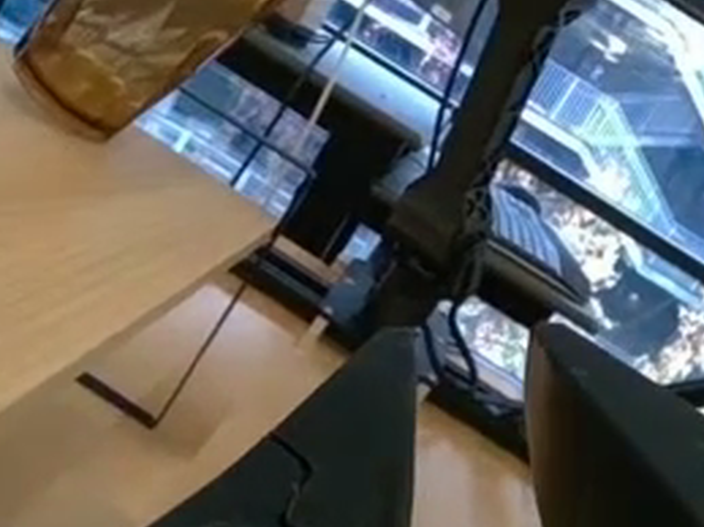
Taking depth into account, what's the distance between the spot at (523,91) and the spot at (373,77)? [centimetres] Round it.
58 cm
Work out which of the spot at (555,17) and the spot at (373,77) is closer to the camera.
the spot at (555,17)
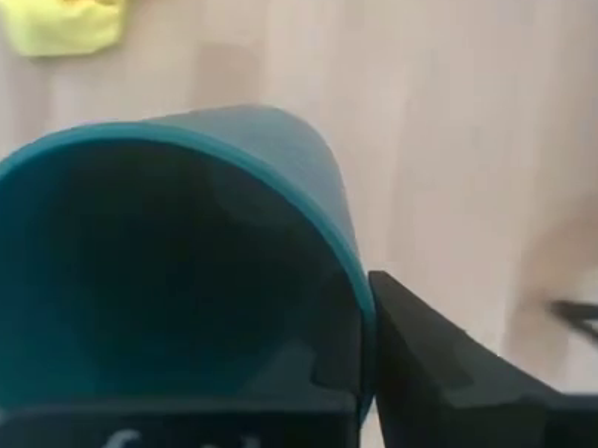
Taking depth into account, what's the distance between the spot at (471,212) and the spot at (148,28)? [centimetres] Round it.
25 cm
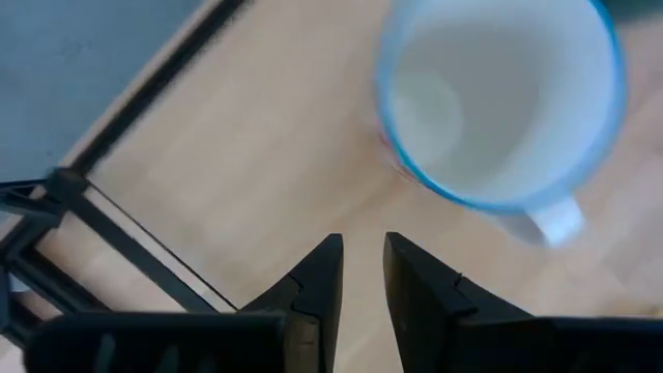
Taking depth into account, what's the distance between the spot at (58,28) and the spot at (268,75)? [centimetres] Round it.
118 cm
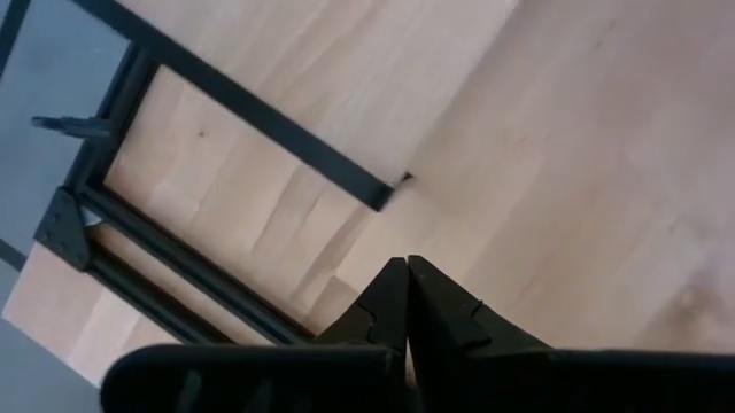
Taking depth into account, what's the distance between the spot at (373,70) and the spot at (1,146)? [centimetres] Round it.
179 cm
